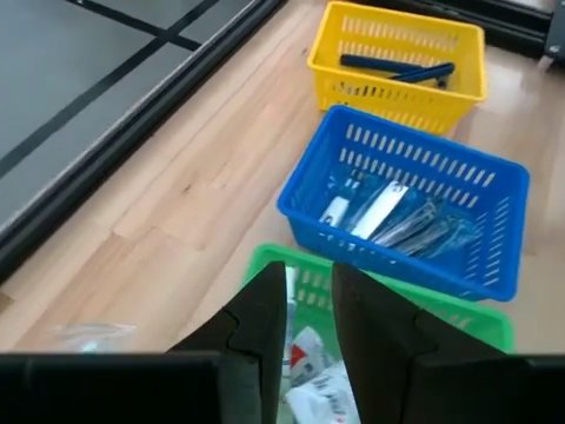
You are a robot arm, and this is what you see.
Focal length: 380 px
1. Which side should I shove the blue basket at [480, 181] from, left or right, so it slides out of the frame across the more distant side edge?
right
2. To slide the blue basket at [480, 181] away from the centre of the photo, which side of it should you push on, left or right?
left
